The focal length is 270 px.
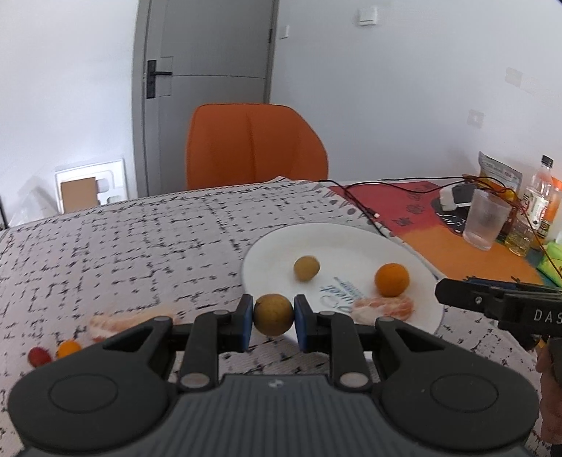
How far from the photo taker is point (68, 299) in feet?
0.696

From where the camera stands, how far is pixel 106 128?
125.1 centimetres

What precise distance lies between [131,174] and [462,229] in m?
1.649

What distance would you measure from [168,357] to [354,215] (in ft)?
1.354

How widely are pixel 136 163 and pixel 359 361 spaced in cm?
167.9

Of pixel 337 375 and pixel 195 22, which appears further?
pixel 195 22

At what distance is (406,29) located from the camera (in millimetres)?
714

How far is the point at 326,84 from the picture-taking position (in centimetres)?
118.2

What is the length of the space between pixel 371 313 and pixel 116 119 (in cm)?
161.8

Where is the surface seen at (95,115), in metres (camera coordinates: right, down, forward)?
(-1.052, -0.656, 1.179)

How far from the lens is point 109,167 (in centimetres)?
133.9

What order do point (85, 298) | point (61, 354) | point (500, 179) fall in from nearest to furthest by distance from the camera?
1. point (61, 354)
2. point (85, 298)
3. point (500, 179)

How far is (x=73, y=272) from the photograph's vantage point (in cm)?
25.1

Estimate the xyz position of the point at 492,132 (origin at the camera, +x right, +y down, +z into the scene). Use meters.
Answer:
(0.620, -0.286, 0.577)

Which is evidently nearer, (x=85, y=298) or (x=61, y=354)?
(x=61, y=354)

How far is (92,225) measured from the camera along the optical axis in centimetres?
34.8

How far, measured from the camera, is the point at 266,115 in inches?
32.01

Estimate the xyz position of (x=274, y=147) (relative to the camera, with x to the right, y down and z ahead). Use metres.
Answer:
(-0.020, -0.257, 0.831)

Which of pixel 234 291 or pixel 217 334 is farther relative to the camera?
pixel 234 291

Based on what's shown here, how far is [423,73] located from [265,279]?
0.905 meters

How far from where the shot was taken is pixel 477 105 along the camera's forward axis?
59.5cm

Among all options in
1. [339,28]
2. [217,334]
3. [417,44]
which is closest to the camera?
[217,334]

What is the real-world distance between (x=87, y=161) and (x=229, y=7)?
1266 mm
